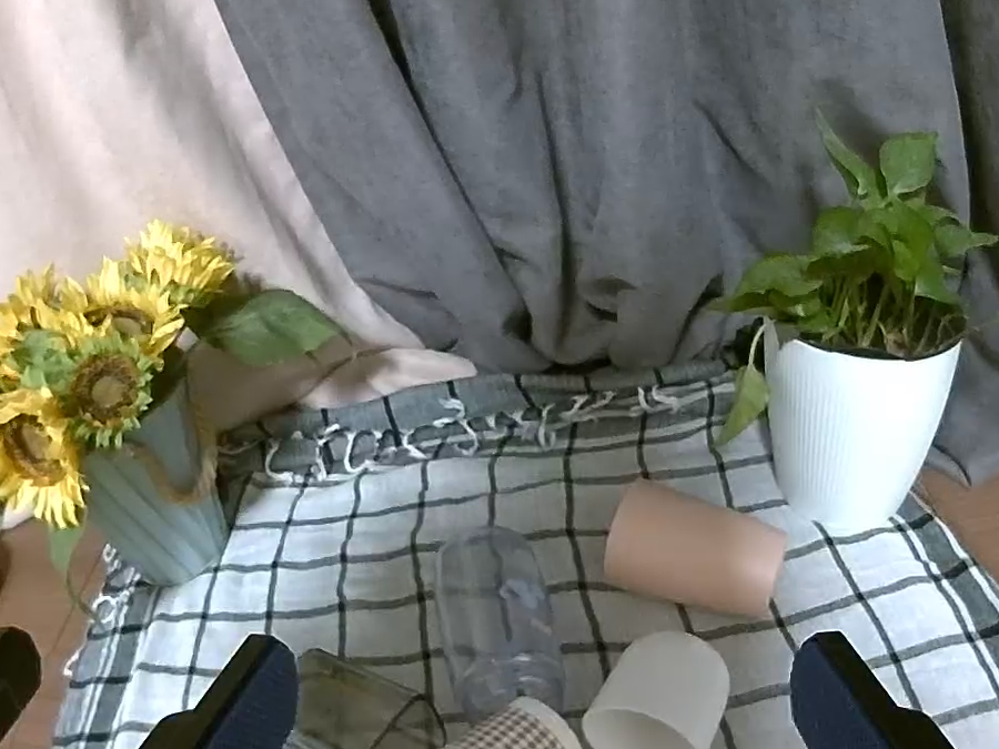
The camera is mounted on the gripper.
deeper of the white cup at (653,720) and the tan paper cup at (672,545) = tan paper cup
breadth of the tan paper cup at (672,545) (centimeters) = 6.4
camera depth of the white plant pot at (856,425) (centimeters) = 39.6
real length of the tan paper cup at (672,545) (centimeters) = 10.5
